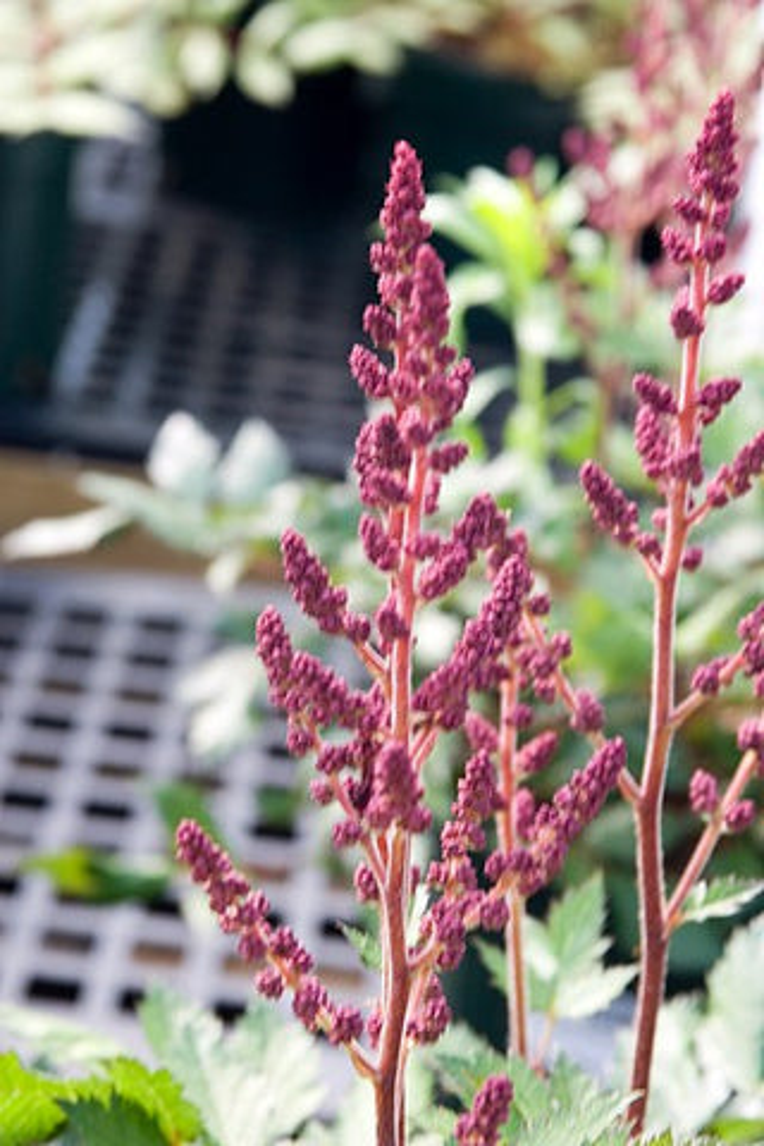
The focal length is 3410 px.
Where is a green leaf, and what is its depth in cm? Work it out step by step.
Location: (101, 875)
Edge pixels: (22, 865), (168, 882)
Apparent span = sqrt((168 - 22)^2 + (882 - 865)^2) = 147 px
True span: about 5.2 cm
Distance = focal length * true span / apparent span = 3410 * 5.2 / 147 = 120.6 cm
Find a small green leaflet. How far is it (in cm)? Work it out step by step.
Location: (567, 956)
Edge pixels: (547, 1013), (598, 875)
Apparent span = sqrt((598 - 547)^2 + (1013 - 875)^2) = 147 px
True span: about 3.7 cm
Distance = focal length * true span / apparent span = 3410 * 3.7 / 147 = 85.8 cm
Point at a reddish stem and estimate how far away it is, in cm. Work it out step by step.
Location: (664, 734)
Edge pixels: (636, 1135), (700, 232)
Apparent span = sqrt((700 - 636)^2 + (1135 - 232)^2) = 905 px
True span: about 20.5 cm
Distance = focal length * true span / apparent span = 3410 * 20.5 / 905 = 77.2 cm
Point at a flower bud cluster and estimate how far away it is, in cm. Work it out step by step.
Location: (263, 939)
Edge pixels: (177, 829), (347, 1042)
Apparent span = sqrt((347 - 177)^2 + (1042 - 829)^2) = 273 px
True span: about 5.7 cm
Distance = focal length * true span / apparent span = 3410 * 5.7 / 273 = 71.2 cm
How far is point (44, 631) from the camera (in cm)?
152.7
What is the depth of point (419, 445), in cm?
68.9
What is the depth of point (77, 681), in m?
1.50
